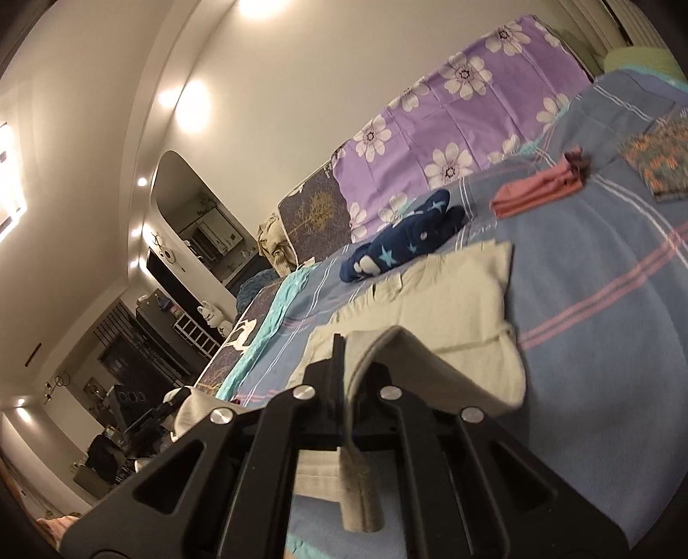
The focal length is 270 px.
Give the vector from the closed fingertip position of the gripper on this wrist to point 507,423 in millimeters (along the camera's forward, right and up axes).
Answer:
(50, 148, -104)

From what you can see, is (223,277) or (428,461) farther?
(223,277)

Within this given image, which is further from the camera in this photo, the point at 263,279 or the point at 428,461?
the point at 263,279

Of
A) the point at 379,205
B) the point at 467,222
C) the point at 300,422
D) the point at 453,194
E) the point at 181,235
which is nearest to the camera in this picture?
the point at 300,422

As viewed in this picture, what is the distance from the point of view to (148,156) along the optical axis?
1927 millimetres

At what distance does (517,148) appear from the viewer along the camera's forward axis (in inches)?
30.76

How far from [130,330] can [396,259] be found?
6.116 metres

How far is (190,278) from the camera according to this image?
3.264 meters

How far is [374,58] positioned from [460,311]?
4.579 feet

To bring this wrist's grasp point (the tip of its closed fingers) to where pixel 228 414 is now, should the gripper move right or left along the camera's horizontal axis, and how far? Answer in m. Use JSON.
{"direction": "left", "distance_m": 0.037}

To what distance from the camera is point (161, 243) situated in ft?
10.145

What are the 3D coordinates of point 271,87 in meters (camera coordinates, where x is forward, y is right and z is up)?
(1.359, -0.483, 1.201)

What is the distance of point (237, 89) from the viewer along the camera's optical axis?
1.431 meters

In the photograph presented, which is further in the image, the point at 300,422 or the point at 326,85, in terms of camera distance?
the point at 326,85

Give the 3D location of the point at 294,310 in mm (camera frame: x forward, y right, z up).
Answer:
(976, -192, -146)

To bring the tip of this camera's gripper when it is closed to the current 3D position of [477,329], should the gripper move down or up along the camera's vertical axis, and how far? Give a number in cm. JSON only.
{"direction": "down", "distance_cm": 3.5}

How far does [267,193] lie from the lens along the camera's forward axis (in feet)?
6.101

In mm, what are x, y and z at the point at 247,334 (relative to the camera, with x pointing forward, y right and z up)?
(1076, -430, -275)

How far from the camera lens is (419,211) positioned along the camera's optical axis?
2.159ft

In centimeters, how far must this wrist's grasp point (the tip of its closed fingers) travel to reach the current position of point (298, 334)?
73.7

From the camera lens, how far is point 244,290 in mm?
1592

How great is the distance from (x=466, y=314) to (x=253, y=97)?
185.4cm

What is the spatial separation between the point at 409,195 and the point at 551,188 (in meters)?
0.857

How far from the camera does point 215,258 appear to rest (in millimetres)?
3971

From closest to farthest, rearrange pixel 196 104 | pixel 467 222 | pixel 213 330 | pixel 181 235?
pixel 467 222
pixel 196 104
pixel 181 235
pixel 213 330

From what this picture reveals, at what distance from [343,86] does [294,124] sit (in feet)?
1.359

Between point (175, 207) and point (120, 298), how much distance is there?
9.059 feet
